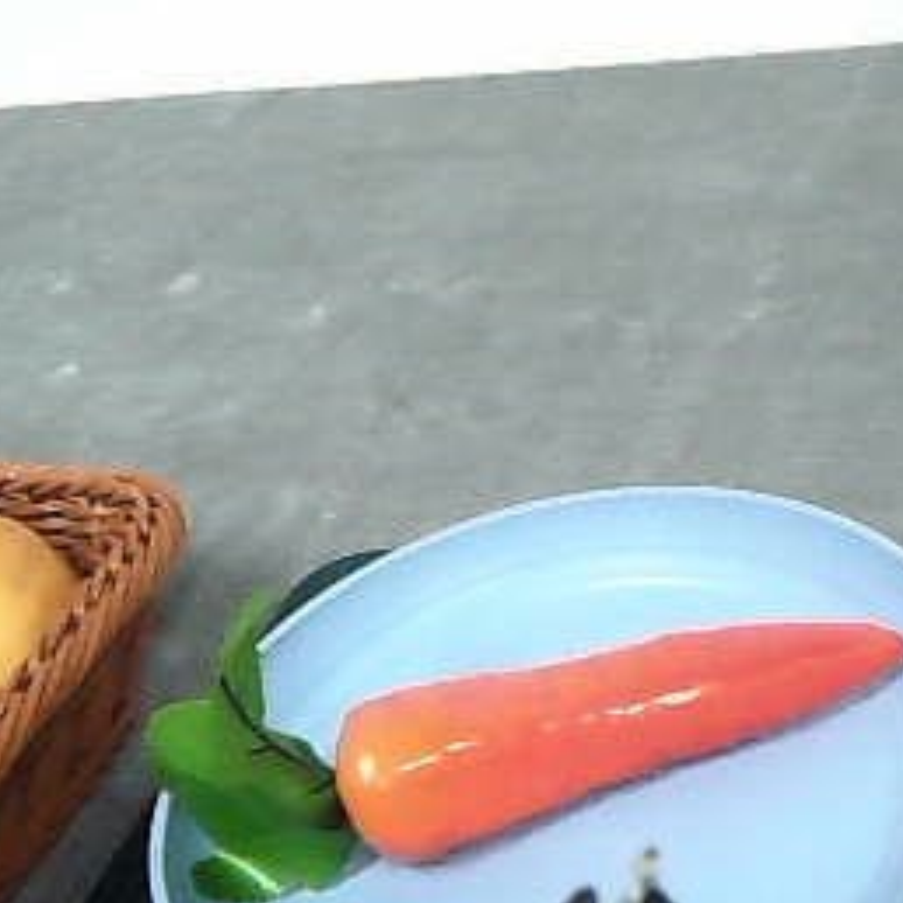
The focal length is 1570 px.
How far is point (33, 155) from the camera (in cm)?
82.9
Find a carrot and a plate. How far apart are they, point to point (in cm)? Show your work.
Carrot: pixel (453, 761), depth ~ 35.6 cm
Plate: pixel (810, 841), depth ~ 35.9 cm
Offset in the image plane ~ 8.3 cm
Depth offset = 35.9 - 35.6 = 0.3 cm
Straight-line distance = sqrt(offset in the image plane**2 + depth offset**2) = sqrt(8.3**2 + 0.3**2) = 8.3 cm
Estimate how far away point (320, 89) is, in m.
0.823
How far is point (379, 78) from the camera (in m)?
0.812
